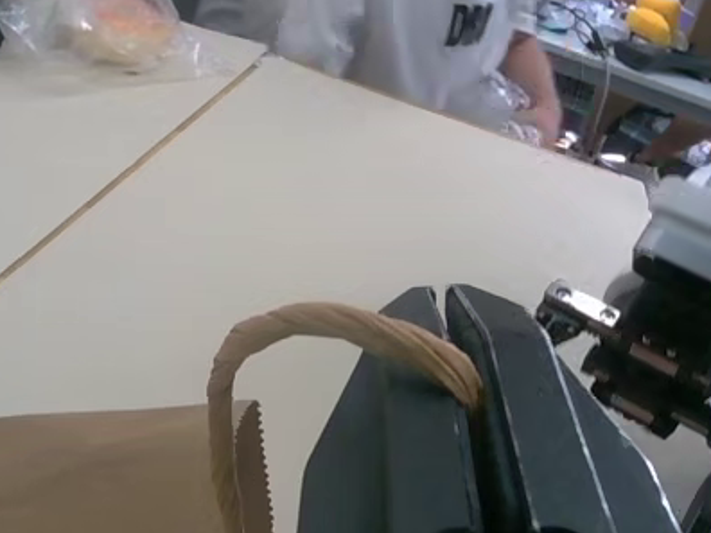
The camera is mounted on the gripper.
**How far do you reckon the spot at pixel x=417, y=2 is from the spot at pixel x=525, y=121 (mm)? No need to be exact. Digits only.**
239

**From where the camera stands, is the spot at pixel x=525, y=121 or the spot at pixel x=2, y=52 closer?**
spot at pixel x=2, y=52

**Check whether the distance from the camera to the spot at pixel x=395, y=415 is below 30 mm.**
no

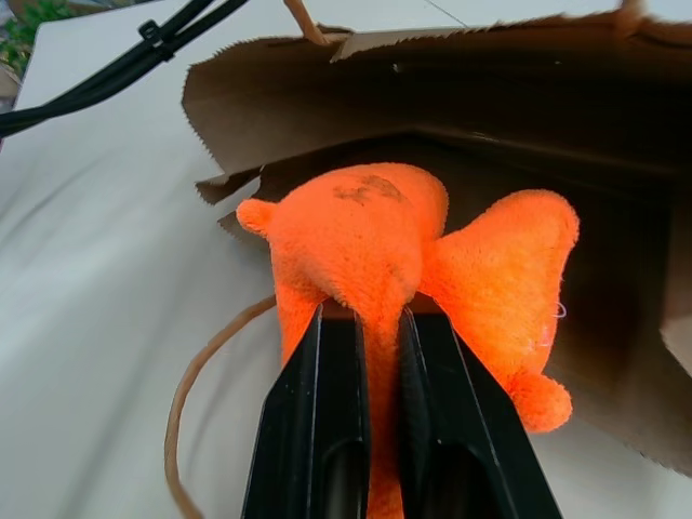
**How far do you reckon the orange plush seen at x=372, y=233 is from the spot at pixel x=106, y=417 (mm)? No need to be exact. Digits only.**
150

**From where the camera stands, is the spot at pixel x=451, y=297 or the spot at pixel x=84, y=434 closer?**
spot at pixel x=451, y=297

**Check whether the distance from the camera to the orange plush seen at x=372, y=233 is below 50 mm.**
no

